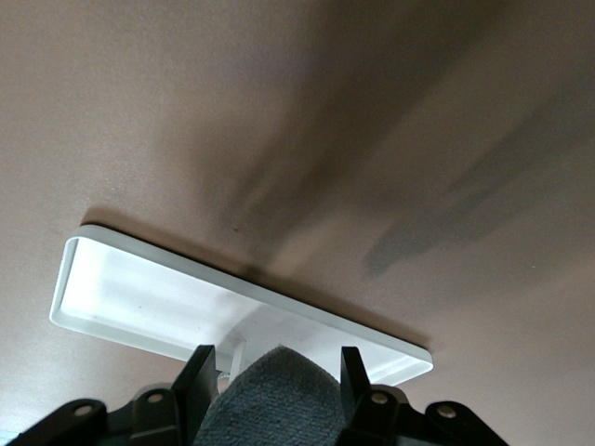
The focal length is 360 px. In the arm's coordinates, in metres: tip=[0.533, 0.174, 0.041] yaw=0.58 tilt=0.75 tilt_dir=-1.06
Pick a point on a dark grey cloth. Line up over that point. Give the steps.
Dark grey cloth: at (271, 402)
Where the gripper would land: (277, 363)
Gap right in the picture ≈ -0.001 m
Gap up in the picture ≈ -0.005 m
Picture right, in the arm's axes = (cos(yaw), sin(yaw)) = (cos(0.58), sin(0.58)) = (0.836, 0.548)
Picture up, in the arm's axes = (-sin(yaw), cos(yaw)) = (-0.548, 0.836)
Move = gap right · picture right + gap up · picture up = -0.001 · (0.836, 0.548) + (-0.005) · (-0.548, 0.836) = (0.002, -0.005) m
Target = tip + move = (0.533, 0.174) + (0.002, -0.005) = (0.535, 0.169) m
Length of the move = √(0.002² + (-0.005)²) = 0.005 m
Lined up before moving (within 0.02 m)? 0.005 < 0.02, so yes
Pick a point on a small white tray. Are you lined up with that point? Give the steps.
Small white tray: at (140, 297)
Where the gripper would land: (277, 363)
Gap right in the picture ≈ -0.087 m
Gap up in the picture ≈ -0.022 m, ignoring height (the point only appears above the landing spot because of the viewpoint)
Picture right, in the arm's axes = (cos(yaw), sin(yaw)) = (cos(0.58), sin(0.58)) = (0.836, 0.548)
Picture up, in the arm's axes = (-sin(yaw), cos(yaw)) = (-0.548, 0.836)
Move = gap right · picture right + gap up · picture up = -0.087 · (0.836, 0.548) + (-0.022) · (-0.548, 0.836) = (-0.061, -0.066) m
Target = tip + move = (0.533, 0.174) + (-0.061, -0.066) = (0.472, 0.108) m
Length of the move = √((-0.061)² + (-0.066)²) = 0.090 m
Lined up (within 0.02 m)? 0.090 ≥ 0.02, so no
